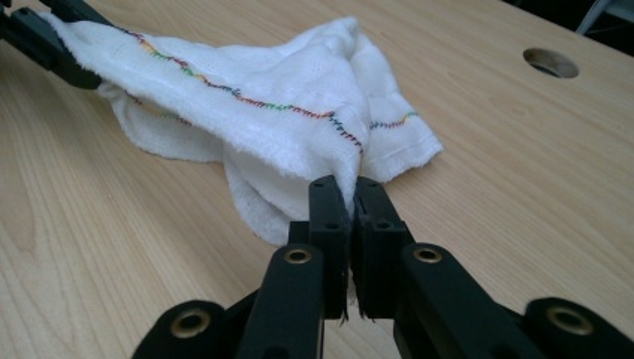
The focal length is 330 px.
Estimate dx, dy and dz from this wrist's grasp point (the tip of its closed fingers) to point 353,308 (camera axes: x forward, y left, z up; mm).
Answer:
(32, -8, -51)

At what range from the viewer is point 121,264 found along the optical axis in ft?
0.485

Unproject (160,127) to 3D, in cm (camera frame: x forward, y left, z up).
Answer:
(18.7, 9.0, 3.0)

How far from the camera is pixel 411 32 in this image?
0.308 metres

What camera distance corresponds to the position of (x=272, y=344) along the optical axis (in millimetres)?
48

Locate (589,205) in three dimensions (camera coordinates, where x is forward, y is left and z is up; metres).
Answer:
(0.196, -0.166, -0.016)

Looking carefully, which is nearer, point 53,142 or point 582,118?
point 53,142

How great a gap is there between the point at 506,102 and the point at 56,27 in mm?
294

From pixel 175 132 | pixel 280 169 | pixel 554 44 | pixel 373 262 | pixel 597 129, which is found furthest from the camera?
pixel 554 44

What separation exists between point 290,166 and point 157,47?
0.107 meters

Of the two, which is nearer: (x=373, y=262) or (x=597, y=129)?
(x=373, y=262)

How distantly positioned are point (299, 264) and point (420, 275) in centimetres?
2.4

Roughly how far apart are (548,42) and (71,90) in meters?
0.418

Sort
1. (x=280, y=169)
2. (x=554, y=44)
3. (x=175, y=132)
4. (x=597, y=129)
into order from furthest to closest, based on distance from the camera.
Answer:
(x=554, y=44) > (x=597, y=129) > (x=175, y=132) > (x=280, y=169)

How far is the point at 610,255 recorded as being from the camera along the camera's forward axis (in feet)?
0.576

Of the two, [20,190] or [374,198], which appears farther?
[20,190]

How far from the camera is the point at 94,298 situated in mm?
138

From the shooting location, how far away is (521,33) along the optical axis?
33.1cm

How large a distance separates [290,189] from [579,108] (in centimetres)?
25.7

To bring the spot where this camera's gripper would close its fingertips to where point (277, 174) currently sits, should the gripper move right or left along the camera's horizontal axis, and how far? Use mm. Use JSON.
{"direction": "left", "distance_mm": 26}

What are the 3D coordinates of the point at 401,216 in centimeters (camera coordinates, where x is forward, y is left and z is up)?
(17.9, -4.7, -2.0)

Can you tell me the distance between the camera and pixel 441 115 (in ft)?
0.771

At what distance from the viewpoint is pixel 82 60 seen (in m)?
0.155

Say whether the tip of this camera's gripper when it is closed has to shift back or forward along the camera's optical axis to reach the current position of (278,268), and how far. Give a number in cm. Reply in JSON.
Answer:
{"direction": "back", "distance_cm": 4.8}

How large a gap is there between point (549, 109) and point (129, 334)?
30.9 centimetres

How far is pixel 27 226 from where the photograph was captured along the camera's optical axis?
15.5cm

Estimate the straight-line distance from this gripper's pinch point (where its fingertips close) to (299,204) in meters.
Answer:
0.033
